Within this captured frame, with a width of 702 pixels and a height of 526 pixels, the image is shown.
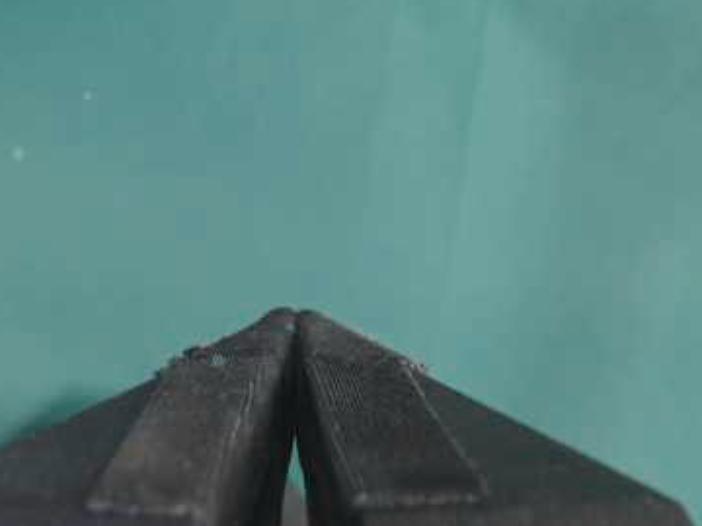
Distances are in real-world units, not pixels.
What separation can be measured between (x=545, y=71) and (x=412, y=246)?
3.15 inches

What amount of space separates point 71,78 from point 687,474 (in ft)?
0.917

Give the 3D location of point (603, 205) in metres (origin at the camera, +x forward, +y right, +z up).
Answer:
(0.471, 0.094, 0.021)

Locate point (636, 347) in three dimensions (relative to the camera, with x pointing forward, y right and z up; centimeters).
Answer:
(48.1, 10.9, -3.3)

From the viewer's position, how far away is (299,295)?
1.504 ft

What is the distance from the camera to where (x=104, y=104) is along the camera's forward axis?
1.438 ft

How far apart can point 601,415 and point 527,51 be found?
142 millimetres

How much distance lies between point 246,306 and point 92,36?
4.40 inches

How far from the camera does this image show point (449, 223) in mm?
463

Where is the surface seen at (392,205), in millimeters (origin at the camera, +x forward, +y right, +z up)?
(459, 15, 21)

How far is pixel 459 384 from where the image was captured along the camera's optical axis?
47.3 centimetres

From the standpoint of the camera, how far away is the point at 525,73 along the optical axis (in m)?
0.459

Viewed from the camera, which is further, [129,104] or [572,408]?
[572,408]

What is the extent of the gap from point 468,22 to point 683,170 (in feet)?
0.326

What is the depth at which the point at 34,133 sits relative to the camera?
43.6cm

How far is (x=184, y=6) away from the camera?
43.8 centimetres

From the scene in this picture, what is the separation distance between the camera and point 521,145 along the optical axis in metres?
0.463

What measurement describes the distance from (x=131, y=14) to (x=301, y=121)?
0.071 m

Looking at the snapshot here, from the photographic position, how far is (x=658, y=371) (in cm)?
48.4

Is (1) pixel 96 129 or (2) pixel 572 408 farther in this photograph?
(2) pixel 572 408
